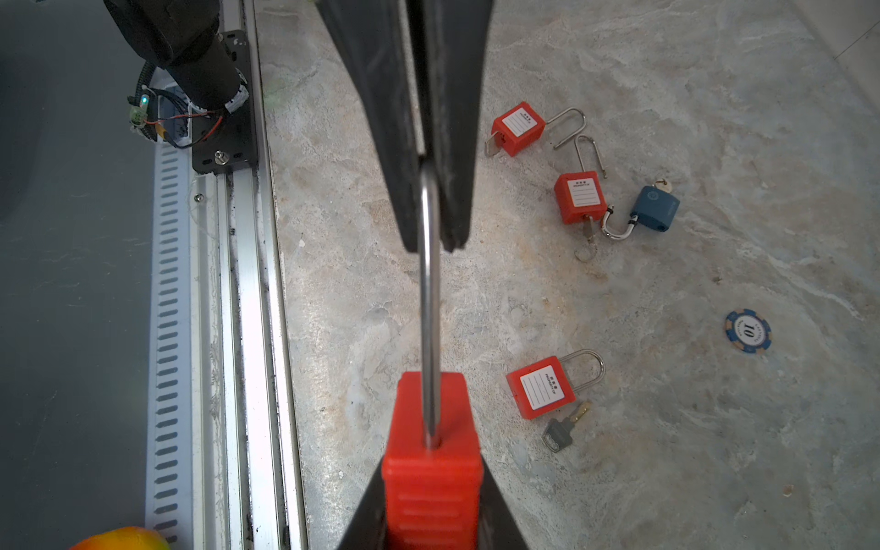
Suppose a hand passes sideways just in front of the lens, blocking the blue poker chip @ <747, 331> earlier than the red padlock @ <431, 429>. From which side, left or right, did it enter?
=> right
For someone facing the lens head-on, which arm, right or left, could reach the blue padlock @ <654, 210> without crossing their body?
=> left
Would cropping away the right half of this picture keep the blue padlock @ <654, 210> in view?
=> no
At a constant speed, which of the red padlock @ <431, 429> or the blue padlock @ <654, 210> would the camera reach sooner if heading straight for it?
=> the red padlock
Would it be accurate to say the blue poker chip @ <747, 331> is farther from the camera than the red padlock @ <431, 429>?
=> yes
